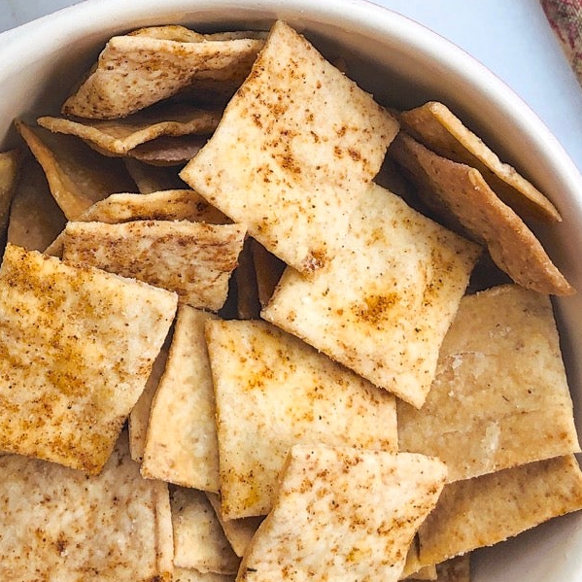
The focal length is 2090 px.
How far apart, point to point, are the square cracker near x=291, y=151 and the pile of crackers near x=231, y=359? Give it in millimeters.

Roughly 44 mm.

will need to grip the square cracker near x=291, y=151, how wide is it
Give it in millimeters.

About 34 mm.

